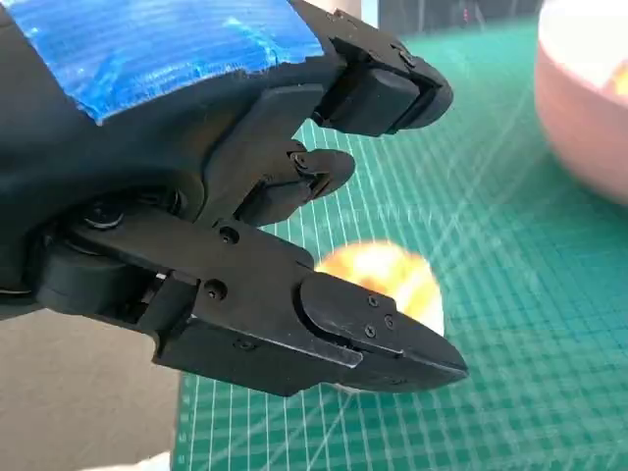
Operator: Is distance camera to point (509, 325) smaller than 0.31 m? Return a boolean.
Robot: true
Operator: How far does point (578, 115) lie from the point of view of this shot? (Unit: m)
Robot: 0.210 m
Operator: Is it the case that point (200, 409) lies farther from the camera than point (151, 187)? Return a boolean.
Robot: true
Operator: Which has the larger distance to the camera, point (578, 29) or point (170, 104)?
Robot: point (578, 29)
Operator: the depth at point (39, 349)? (Unit: m)
Robot: 0.233 m
